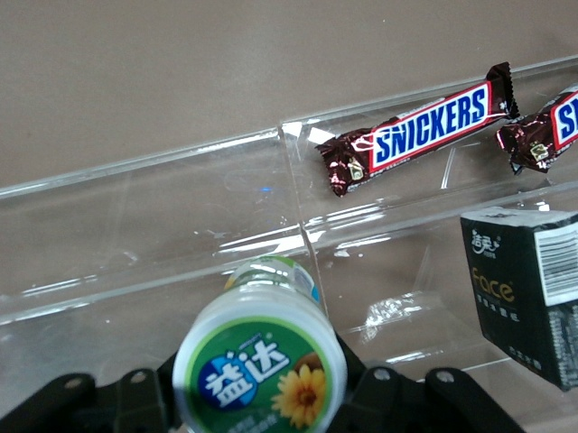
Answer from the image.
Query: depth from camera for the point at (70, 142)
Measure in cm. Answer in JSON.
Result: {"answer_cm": 27.1}
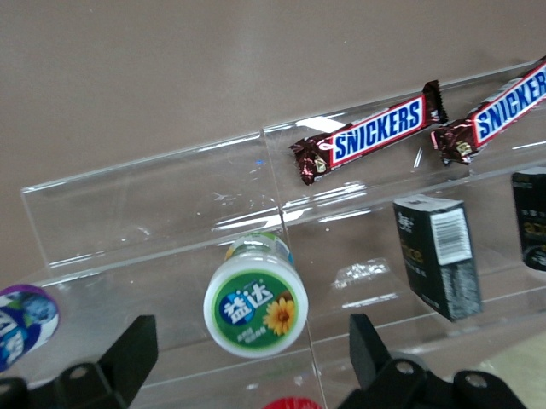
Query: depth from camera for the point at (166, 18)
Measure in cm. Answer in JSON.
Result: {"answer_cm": 31.9}
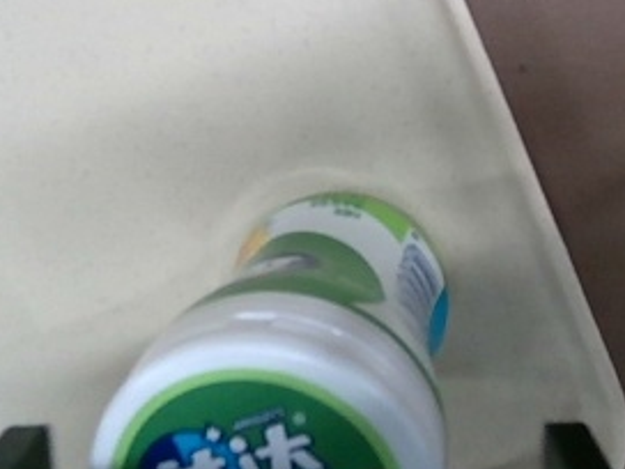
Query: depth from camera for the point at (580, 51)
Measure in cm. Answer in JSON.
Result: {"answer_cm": 18.9}
